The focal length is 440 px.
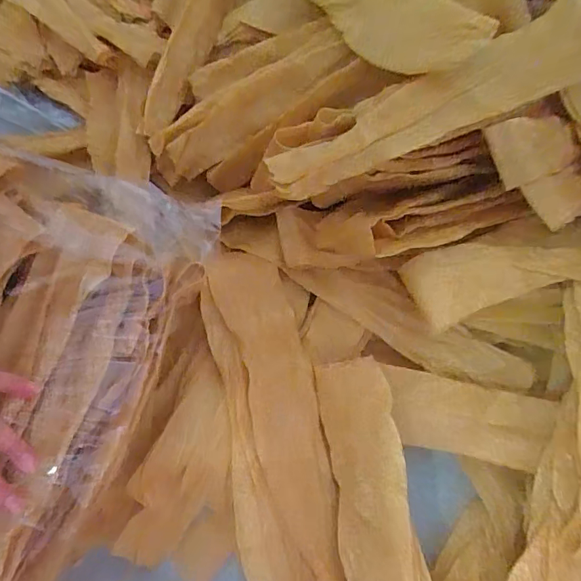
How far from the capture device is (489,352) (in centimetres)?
49.2

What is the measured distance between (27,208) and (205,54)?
31.7cm

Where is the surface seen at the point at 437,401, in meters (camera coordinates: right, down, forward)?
(0.155, 0.120, 0.472)

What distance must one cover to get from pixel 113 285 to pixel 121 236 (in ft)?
0.139

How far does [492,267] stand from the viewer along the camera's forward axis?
465 mm

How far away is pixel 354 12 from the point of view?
48.0 centimetres

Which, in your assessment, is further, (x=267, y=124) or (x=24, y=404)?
(x=267, y=124)

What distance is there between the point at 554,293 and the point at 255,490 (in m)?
0.373

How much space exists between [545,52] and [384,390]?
1.193ft

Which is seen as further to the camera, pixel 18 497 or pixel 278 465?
pixel 278 465

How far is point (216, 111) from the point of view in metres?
0.518

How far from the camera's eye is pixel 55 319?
340 millimetres

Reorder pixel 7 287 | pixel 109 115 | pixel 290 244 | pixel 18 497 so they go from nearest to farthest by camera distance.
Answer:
pixel 18 497
pixel 7 287
pixel 290 244
pixel 109 115

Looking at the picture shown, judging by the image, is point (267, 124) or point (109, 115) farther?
point (109, 115)

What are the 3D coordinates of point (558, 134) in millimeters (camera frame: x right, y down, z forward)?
(266, -154, 471)

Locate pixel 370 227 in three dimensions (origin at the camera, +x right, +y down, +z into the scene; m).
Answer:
(0.082, -0.064, 0.468)

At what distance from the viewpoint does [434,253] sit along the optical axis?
471 mm

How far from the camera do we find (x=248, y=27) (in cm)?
57.9

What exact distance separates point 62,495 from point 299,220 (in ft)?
1.122

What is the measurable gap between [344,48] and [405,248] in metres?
0.221

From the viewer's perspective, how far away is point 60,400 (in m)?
0.330

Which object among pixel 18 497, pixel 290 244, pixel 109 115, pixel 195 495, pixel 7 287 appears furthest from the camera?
pixel 109 115

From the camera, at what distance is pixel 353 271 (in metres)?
0.493
